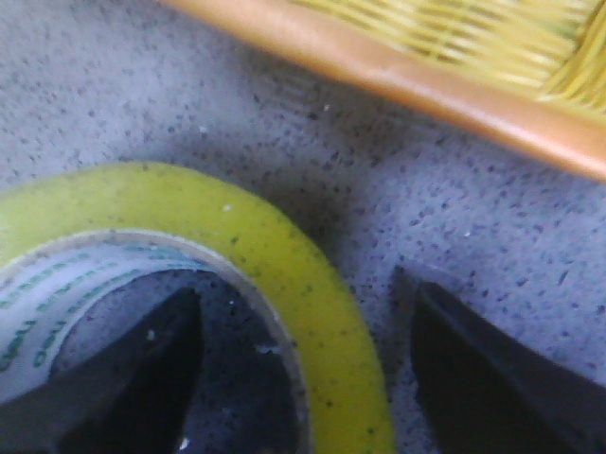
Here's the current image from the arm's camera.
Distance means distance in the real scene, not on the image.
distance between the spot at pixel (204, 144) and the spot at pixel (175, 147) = 0.009 m.
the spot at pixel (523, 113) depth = 0.082 m.
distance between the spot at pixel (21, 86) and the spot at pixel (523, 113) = 0.157 m.
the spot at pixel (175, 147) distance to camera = 0.152 m.
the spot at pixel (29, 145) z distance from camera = 0.154 m.
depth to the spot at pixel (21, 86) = 0.160 m.
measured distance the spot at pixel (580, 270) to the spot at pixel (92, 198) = 0.132 m.
